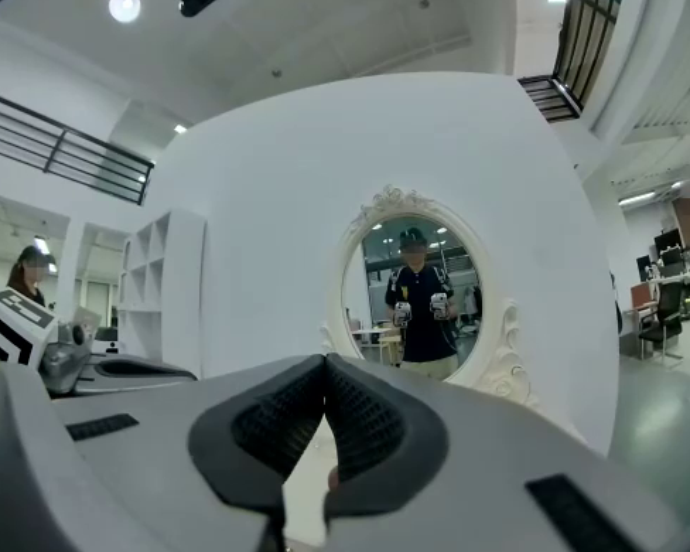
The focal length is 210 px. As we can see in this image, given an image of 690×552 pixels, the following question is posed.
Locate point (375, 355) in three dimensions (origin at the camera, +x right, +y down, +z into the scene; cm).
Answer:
(10.8, 28.0, 73.9)

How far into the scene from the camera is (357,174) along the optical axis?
81.3 cm

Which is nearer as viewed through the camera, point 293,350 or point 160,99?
point 293,350

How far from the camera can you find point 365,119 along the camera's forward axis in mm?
837

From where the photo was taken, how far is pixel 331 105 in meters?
0.930

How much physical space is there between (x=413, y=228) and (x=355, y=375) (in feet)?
2.308

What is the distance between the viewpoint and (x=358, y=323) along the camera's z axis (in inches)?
30.53

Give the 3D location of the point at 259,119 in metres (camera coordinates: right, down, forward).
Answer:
(-0.579, -1.070, 1.165)

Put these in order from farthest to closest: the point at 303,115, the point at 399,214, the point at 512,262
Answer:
the point at 303,115, the point at 399,214, the point at 512,262

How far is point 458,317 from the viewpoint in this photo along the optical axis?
2.123 feet

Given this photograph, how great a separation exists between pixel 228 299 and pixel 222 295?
0.197 ft

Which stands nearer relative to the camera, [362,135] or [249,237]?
[362,135]

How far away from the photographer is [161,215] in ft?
3.574

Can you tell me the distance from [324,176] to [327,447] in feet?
3.365

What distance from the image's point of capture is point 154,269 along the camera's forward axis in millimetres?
1094

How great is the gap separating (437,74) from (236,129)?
1.399m

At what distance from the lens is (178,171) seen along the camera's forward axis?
155.5cm

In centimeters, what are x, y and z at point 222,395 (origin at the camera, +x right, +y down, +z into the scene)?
(-4.4, 4.5, 6.8)

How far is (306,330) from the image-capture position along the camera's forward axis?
0.837 metres

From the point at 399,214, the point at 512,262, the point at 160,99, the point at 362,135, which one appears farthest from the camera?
the point at 160,99

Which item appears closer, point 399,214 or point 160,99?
point 399,214

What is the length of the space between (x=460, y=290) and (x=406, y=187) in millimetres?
402

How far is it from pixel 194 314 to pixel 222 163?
1.068 m
